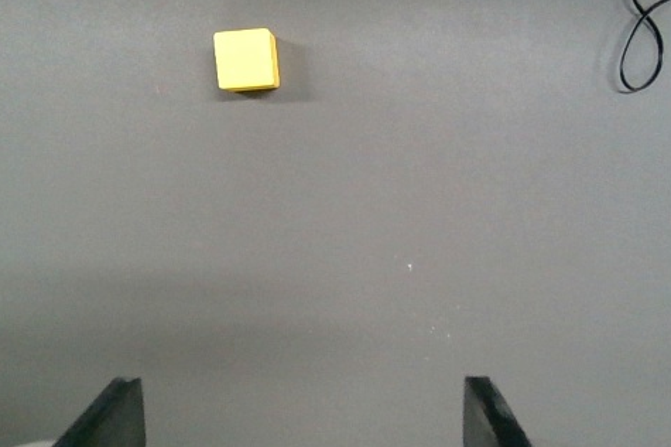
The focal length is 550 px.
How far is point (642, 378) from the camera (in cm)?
57.3
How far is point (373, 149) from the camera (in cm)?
54.6
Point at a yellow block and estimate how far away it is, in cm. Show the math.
Position in the image: (245, 53)
Opposite edges: (244, 29), (249, 90)
Size in pixels = sqrt((249 - 244)**2 + (90 - 29)**2) = 61 px
Actual size ~ 5.3 cm
Depth = focal length * actual size / size in pixels = 550 * 5.3 / 61 = 47.8 cm
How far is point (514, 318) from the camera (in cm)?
56.7
